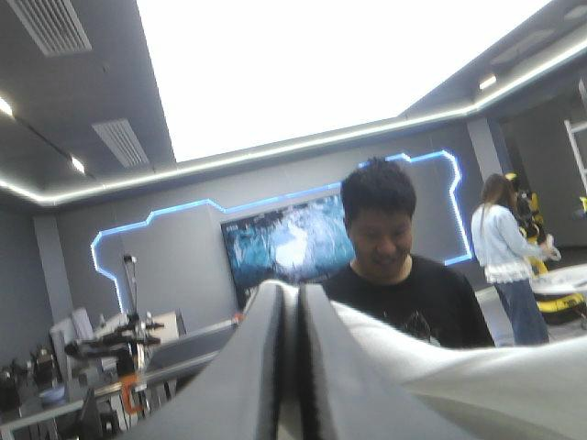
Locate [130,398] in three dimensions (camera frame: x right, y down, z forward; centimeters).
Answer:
(-93.9, 119.1, 270.9)

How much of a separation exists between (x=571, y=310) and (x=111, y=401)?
3622mm

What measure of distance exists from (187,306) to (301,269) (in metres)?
1.51

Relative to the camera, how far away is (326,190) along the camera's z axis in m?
6.24

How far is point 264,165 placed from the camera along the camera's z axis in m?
6.23

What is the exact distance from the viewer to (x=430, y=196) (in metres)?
6.04

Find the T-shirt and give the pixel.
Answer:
(459, 384)

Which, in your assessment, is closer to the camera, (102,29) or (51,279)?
(102,29)

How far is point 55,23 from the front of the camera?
2.31m

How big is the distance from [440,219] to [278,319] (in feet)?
20.39

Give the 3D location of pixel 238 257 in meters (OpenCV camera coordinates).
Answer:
(-0.663, 0.783, 5.922)

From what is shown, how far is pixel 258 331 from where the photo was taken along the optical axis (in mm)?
91

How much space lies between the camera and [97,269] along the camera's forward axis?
5.69 meters

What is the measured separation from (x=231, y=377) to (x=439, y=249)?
6.16 m

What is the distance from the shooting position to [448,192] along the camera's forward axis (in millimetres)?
6074

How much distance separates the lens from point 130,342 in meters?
3.01

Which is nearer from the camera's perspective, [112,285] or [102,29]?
[102,29]
